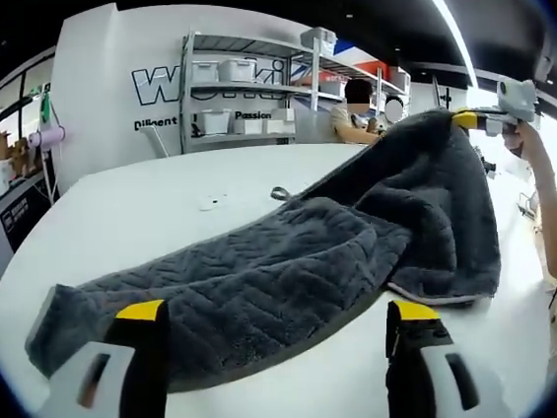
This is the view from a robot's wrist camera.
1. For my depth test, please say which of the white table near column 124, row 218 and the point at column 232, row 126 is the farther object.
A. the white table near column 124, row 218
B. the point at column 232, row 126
B
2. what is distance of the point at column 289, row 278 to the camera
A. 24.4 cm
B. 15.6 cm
B
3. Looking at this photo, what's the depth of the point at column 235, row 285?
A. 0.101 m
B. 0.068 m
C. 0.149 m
C
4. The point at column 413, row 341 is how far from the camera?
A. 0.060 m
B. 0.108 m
A
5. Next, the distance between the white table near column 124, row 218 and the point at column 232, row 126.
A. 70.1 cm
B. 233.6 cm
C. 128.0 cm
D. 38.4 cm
B
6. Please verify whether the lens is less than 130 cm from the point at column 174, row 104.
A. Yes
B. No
B
